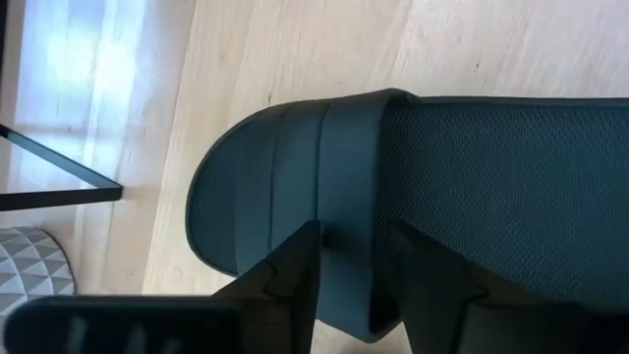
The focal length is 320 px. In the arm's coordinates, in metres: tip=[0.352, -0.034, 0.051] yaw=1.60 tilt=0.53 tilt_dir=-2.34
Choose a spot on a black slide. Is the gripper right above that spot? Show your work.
Black slide: at (498, 171)
Spot straight below the gripper: (346, 236)
Offset right in the image: about 0.050 m
Offset up in the image: about 0.022 m
Image right, in the arm's axes = (cos(yaw), sin(yaw)) = (cos(1.60), sin(1.60)) = (-0.029, 1.000)
Image up, in the arm's axes = (-sin(yaw), cos(yaw)) = (-1.000, -0.029)
Move = offset right * image right + offset up * image up = 0.050 * (-0.029, 1.000) + 0.022 * (-1.000, -0.029) = (-0.023, 0.049) m
New position = tip + move = (0.352, -0.034) + (-0.023, 0.049) = (0.329, 0.015) m
Distance to move = sqrt((-0.023)^2 + 0.049^2) = 0.054 m
Lined up (within 0.02 m)? 0.054 >= 0.02, so no
